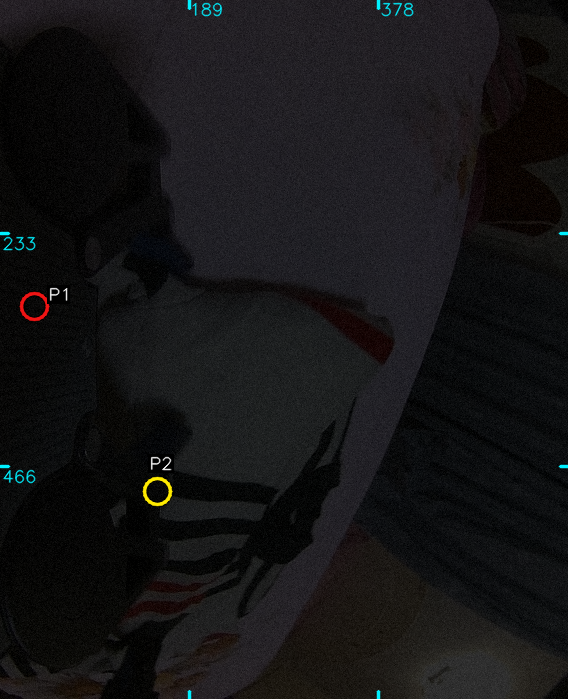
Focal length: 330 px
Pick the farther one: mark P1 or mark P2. mark P2
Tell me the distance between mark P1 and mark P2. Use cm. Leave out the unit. 6.7
